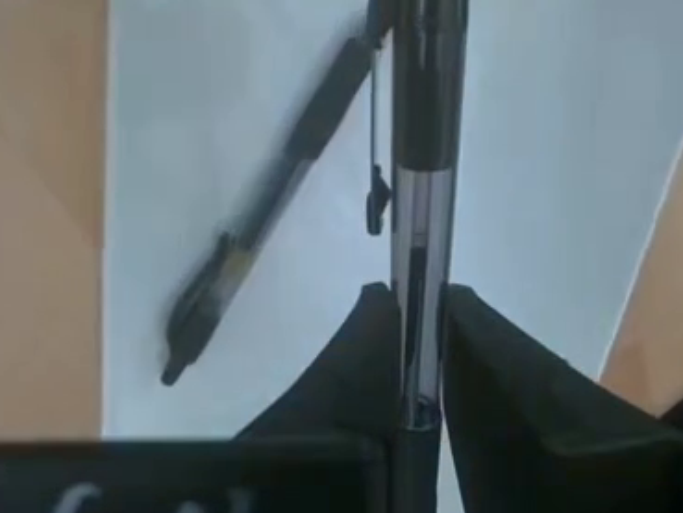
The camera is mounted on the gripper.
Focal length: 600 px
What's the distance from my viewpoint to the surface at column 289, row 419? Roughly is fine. 62 millimetres
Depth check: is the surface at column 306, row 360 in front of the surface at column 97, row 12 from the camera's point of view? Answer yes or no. No
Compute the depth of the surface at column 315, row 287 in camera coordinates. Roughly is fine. 226 millimetres
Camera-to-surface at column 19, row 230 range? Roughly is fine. 176 millimetres
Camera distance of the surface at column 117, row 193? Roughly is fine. 183 millimetres
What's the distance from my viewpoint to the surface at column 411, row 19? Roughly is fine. 82 millimetres
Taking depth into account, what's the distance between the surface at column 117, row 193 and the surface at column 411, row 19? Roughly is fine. 128 millimetres
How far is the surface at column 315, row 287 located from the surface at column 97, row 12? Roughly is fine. 117 millimetres
